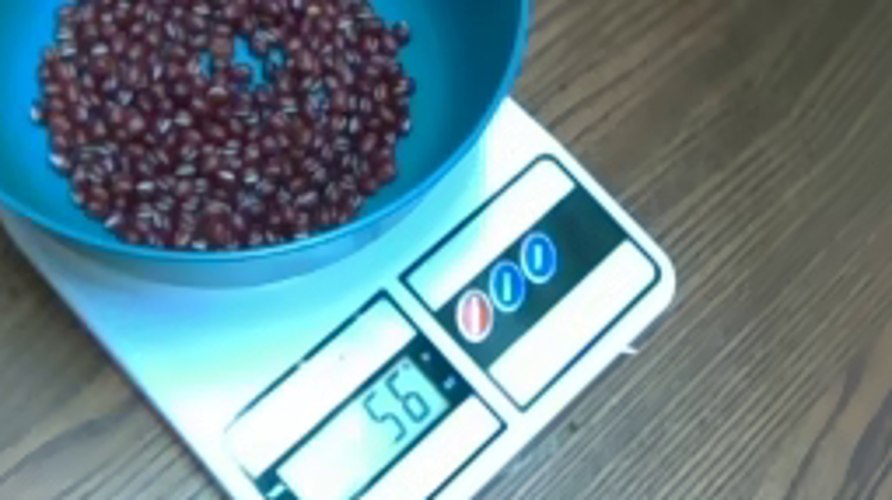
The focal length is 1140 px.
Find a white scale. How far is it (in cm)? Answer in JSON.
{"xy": [355, 382], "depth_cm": 33.8}
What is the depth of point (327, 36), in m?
0.354
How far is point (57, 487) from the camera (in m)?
0.337
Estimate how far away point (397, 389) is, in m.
0.339
